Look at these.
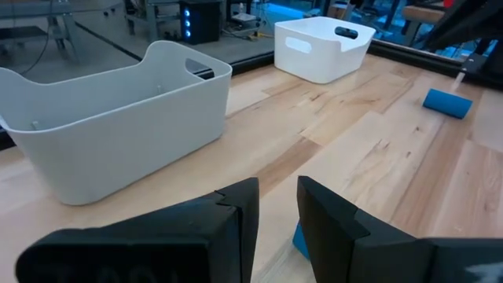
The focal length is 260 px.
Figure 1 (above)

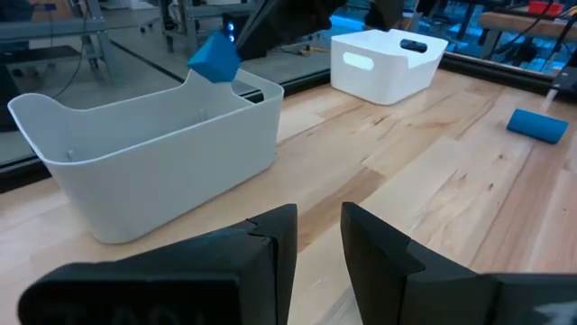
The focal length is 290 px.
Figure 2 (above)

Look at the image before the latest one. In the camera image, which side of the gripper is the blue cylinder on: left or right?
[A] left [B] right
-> B
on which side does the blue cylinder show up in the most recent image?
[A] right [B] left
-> A
